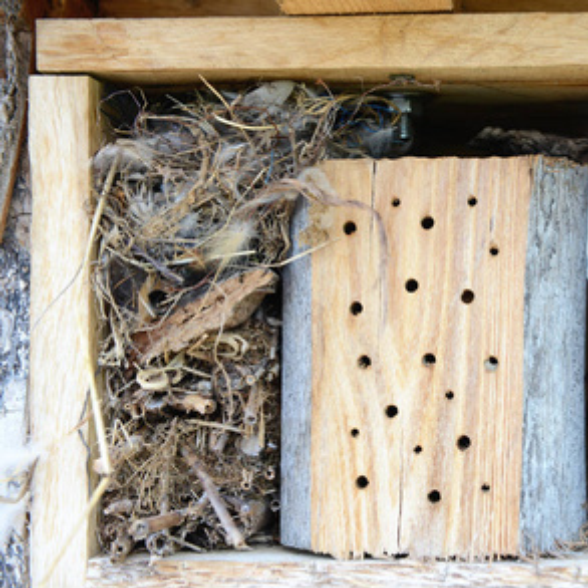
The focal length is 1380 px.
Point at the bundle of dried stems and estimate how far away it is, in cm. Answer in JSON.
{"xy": [205, 304], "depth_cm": 71.4}
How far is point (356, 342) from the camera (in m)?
0.72
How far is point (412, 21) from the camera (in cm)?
71.2
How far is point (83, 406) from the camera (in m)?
0.71
